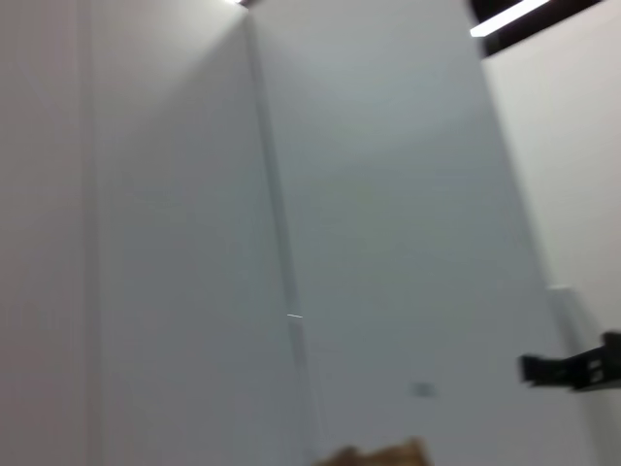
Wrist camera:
* **sensor-to-spot at pixel (499, 187) distance:** 92.1 cm.
* **the spot at pixel (417, 161) camera depth:** 100.7 cm.
* **viewer distance to the spot at pixel (303, 48):** 118.6 cm.
* **depth order the spot at pixel (49, 135) vs the spot at pixel (153, 58) - farther:** The spot at pixel (153, 58).
* **Distance (the spot at pixel (153, 58), the spot at pixel (499, 187)):** 57.4 cm.
* **the spot at pixel (150, 52) → the spot at pixel (417, 161) length:** 46.7 cm.
* **point-to-point distance the spot at pixel (303, 48)–the spot at pixel (49, 135):** 61.1 cm.
* **depth at the spot at pixel (199, 96):** 99.6 cm.
